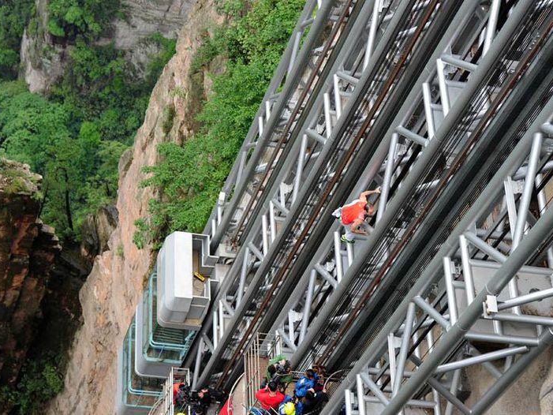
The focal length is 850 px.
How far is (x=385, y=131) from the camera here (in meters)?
15.2

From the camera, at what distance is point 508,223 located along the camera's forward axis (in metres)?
11.5

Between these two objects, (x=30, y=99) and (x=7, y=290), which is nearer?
(x=7, y=290)

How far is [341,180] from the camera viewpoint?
51.8 ft

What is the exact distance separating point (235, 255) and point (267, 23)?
271 inches

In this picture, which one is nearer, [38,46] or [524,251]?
[524,251]

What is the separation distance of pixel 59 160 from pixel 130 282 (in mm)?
17914

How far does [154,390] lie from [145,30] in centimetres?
3209

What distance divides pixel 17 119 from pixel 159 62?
28.3 ft

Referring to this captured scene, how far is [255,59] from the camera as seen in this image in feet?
74.7

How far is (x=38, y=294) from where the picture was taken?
3516 centimetres

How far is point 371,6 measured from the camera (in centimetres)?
1527

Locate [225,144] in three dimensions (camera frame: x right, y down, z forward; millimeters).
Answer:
(-1371, -1676, 22702)

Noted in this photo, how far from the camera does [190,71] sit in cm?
2540

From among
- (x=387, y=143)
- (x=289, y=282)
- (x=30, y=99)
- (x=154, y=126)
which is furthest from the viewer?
(x=30, y=99)

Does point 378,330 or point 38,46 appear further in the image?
point 38,46

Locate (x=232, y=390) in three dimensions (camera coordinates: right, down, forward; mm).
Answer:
(-900, 3736, 17308)

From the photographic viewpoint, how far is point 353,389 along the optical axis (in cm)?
1320

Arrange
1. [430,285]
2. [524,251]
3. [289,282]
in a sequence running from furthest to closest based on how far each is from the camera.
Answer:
1. [289,282]
2. [430,285]
3. [524,251]

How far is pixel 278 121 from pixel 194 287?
429 centimetres

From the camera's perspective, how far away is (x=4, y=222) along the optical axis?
106 feet

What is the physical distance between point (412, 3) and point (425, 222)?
12.2ft

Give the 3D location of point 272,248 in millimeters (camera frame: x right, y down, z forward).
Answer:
(-78, 796, 16678)
